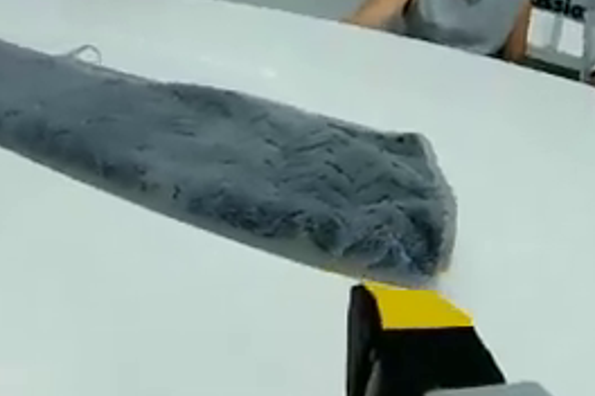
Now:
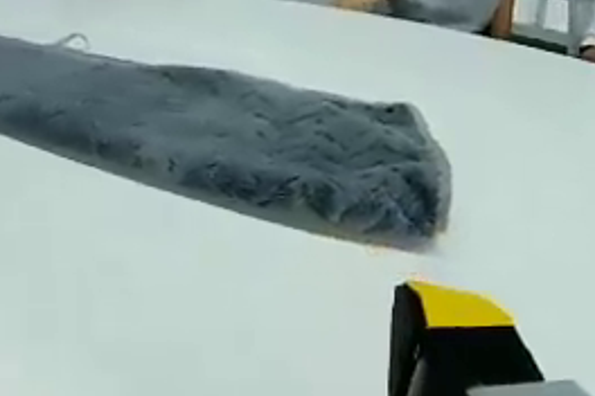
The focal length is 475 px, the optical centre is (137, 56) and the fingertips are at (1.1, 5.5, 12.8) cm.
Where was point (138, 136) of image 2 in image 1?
[144, 160]
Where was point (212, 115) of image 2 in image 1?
[222, 139]
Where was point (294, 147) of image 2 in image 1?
[300, 176]
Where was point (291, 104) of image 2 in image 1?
[302, 131]
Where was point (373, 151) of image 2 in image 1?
[379, 185]
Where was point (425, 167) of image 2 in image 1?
[432, 206]
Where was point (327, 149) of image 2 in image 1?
[335, 180]
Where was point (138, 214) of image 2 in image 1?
[141, 239]
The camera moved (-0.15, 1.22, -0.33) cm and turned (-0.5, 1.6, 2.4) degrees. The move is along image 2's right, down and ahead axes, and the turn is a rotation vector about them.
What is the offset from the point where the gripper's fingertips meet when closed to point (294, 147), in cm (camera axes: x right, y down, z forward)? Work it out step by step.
In image 1: (300, 176)
Lens distortion: too large to triangulate
Estimated depth: about 29.4 cm
Right of the camera: about 10.2 cm
Down from the camera: about 5.9 cm
From the fingertips = (right, down, depth) - fingertips = (10.2, 5.9, 29.4) - (1.1, 5.5, 12.8) = (9.1, 0.4, 16.6) cm
If I closed now, would that point be between the fingertips? no
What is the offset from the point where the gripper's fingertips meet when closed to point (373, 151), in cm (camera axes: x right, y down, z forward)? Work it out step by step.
In image 1: (379, 185)
Lens distortion: too large to triangulate
Estimated depth: about 27.0 cm
Right of the camera: about 14.9 cm
Down from the camera: about 6.0 cm
From the fingertips = (right, down, depth) - fingertips = (14.9, 6.0, 27.0) - (1.1, 5.5, 12.8) = (13.8, 0.5, 14.2) cm
If I closed now, would that point be between the fingertips? no
